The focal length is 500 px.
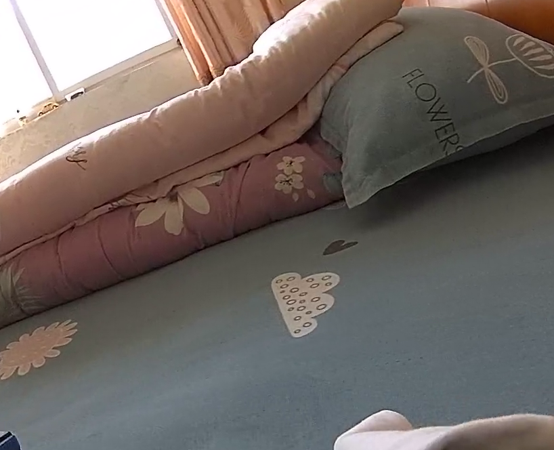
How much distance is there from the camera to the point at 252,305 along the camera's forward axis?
0.527 meters

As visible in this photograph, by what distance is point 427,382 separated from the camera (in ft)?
1.090

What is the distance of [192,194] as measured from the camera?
763 mm

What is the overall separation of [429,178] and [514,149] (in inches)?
5.73

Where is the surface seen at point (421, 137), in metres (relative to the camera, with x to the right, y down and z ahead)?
(0.184, -0.114, 0.619)

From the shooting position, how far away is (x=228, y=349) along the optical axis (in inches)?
18.14

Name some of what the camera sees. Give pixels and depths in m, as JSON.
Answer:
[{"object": "blue pillow", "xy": [458, 95], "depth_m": 0.617}, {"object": "rolled floral quilt", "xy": [66, 237], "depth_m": 0.763}]

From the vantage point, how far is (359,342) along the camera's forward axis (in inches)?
15.85

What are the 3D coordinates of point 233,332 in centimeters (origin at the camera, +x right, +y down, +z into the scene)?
(-4.2, 10.6, 48.9)

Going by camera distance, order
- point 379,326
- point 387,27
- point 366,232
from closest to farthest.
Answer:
point 379,326 → point 366,232 → point 387,27

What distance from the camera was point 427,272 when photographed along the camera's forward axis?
0.469 metres

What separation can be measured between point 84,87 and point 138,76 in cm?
26.8

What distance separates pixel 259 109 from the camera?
0.760 metres

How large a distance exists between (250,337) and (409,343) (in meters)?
0.159

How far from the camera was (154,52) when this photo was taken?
7.383 feet

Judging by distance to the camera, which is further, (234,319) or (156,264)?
(156,264)

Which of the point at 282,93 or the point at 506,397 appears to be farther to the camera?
the point at 282,93

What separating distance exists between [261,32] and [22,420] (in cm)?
201.0
